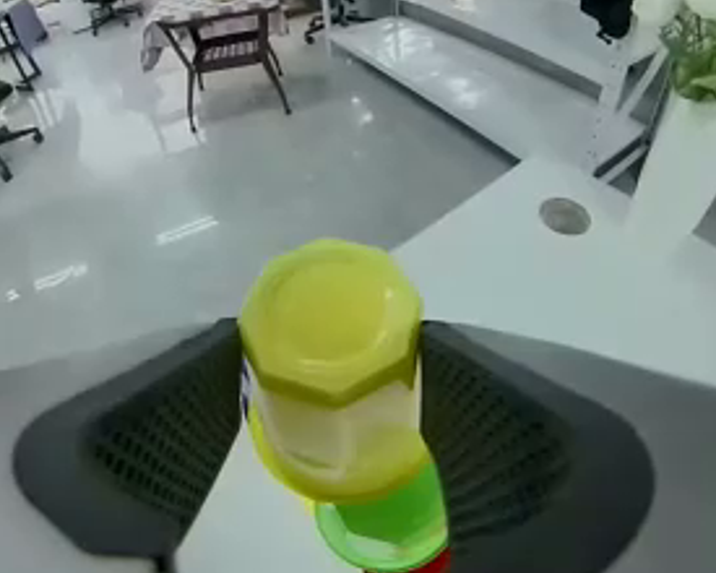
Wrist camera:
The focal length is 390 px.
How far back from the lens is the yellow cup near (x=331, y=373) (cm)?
The camera is 10 cm from the yellow cup near (x=331, y=373).
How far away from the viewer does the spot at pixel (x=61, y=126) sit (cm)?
Roughly 206 cm from the viewpoint.
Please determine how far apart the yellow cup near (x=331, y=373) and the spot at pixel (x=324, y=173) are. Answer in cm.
Around 169 cm, point to point.
